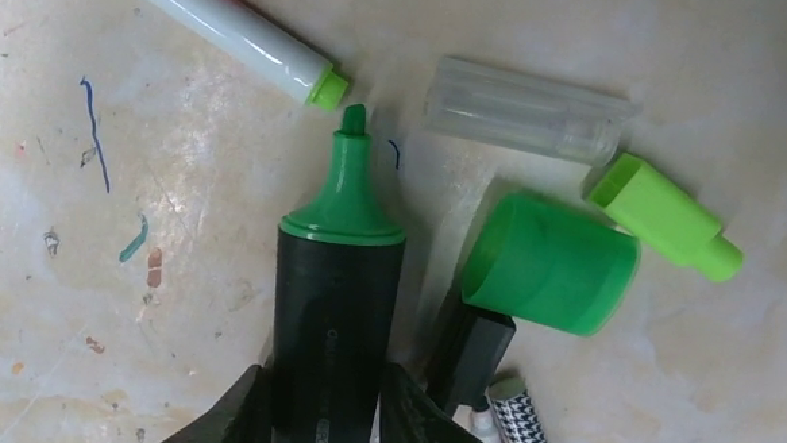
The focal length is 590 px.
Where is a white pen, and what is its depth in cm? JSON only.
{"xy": [222, 27], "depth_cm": 11.3}
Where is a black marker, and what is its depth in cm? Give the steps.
Position in the image: (338, 318)
Endpoints: (274, 300), (394, 307)
Span in the image = √((394 − 274)² + (307 − 300)²) = 120 px
Actual span ≈ 2.6 cm
Depth = focal length × actual span / span in the image = 590 × 2.6 / 120 = 12.8 cm
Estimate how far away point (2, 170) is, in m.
0.132
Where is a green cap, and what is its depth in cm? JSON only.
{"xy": [551, 265], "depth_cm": 12.5}
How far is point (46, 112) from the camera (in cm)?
12.7
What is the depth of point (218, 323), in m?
0.146
